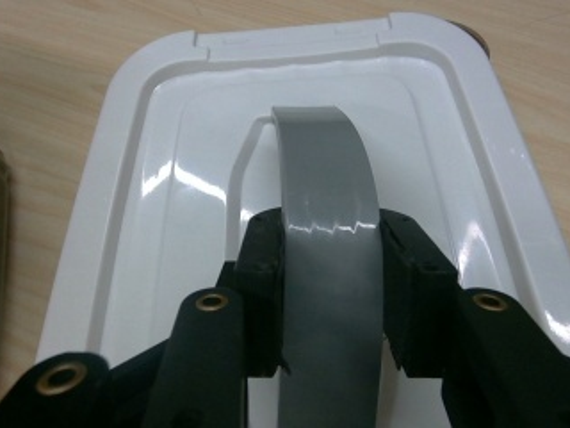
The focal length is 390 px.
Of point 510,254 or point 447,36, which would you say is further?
point 447,36

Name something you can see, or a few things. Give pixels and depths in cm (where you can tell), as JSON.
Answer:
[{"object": "grey handle", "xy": [328, 241]}, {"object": "lid", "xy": [159, 179], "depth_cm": 17.5}]

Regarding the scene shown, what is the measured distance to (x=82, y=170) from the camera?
194mm

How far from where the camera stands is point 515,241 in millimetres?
146

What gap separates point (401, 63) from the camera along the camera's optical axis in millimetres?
194

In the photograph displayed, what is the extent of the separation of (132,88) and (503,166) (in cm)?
17.6

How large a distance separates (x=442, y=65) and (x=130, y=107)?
0.154m

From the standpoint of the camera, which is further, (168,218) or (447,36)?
(447,36)

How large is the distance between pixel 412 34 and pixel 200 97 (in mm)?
111

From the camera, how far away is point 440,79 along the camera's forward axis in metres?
0.187

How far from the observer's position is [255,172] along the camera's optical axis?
0.171 metres

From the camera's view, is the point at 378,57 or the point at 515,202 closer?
the point at 515,202

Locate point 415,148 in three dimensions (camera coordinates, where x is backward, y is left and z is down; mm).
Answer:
(-172, -59, -29)

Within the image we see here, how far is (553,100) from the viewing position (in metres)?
0.184

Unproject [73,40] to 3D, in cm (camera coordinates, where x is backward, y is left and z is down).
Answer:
(-23.6, 12.8, -10.5)

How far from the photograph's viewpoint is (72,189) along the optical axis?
0.621 feet

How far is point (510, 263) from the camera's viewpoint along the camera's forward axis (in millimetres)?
147

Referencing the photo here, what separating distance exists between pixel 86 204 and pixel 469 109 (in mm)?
175
